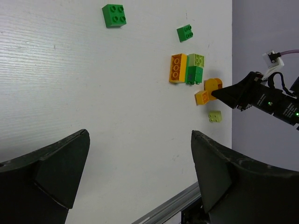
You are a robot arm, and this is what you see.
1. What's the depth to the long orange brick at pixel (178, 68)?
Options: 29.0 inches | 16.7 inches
16.7 inches
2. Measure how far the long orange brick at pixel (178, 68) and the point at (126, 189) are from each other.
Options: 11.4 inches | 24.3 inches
11.4 inches
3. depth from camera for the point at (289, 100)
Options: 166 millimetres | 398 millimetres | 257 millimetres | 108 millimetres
398 millimetres
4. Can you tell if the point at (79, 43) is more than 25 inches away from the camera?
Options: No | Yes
No
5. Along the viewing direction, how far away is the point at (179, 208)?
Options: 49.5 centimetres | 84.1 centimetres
49.5 centimetres
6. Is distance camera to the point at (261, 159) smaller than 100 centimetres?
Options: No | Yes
Yes
